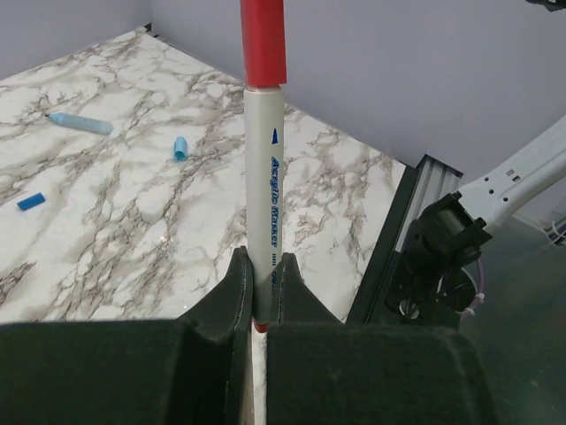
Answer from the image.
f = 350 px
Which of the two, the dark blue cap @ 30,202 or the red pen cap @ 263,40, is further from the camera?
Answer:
The dark blue cap is more distant.
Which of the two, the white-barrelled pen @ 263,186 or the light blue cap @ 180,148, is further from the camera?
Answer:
The light blue cap is more distant.
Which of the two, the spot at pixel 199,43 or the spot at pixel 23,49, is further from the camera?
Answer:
The spot at pixel 199,43 is more distant.
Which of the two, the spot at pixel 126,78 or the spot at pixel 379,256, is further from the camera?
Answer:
The spot at pixel 126,78 is more distant.
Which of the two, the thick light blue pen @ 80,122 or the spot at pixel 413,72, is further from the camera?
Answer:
The spot at pixel 413,72 is more distant.
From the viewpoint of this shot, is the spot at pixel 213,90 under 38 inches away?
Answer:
yes
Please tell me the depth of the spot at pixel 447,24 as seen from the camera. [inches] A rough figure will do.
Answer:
Roughly 24 inches from the viewpoint.
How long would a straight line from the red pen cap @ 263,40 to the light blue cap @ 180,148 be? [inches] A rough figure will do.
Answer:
20 inches
